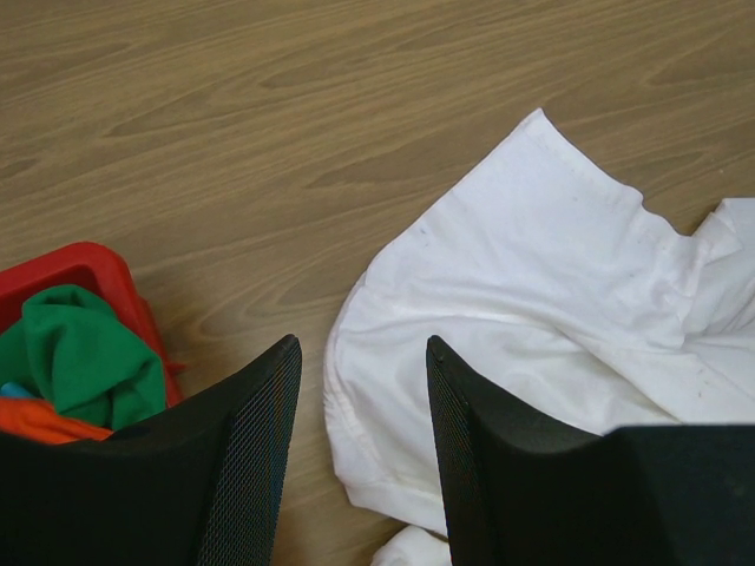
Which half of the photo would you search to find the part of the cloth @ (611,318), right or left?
right
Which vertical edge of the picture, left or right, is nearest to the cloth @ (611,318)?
right
